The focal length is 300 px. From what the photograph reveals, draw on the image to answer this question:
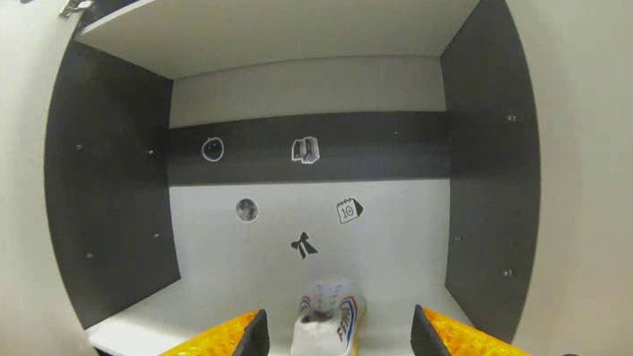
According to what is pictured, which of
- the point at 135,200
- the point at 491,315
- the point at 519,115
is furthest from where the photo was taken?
the point at 135,200

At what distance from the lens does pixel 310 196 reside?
1.480 feet

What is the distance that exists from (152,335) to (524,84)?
0.513 m

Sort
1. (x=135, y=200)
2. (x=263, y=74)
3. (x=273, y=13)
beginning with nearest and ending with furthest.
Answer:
1. (x=273, y=13)
2. (x=135, y=200)
3. (x=263, y=74)

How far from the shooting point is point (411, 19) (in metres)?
0.305

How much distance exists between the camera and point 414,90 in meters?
0.427

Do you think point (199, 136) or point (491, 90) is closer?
point (491, 90)

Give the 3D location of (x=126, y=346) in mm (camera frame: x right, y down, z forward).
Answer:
(-242, 227, 235)

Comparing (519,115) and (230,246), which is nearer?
(519,115)

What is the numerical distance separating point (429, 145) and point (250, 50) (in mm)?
331

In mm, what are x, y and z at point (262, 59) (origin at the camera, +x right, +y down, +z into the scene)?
(-95, -229, 447)

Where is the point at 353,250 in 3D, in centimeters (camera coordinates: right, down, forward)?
(5.8, 13.1, 44.1)

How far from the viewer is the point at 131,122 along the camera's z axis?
0.392m

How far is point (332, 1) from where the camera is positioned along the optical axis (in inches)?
10.85

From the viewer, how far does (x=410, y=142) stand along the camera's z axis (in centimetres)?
42.9

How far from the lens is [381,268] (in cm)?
43.6

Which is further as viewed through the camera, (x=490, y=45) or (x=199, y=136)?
(x=199, y=136)

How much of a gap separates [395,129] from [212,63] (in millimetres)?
335

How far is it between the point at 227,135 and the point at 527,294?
0.484 metres

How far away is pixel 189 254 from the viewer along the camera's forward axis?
48.5 cm

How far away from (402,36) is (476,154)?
8.67 inches

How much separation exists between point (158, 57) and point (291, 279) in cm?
47.6

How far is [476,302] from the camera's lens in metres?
0.281
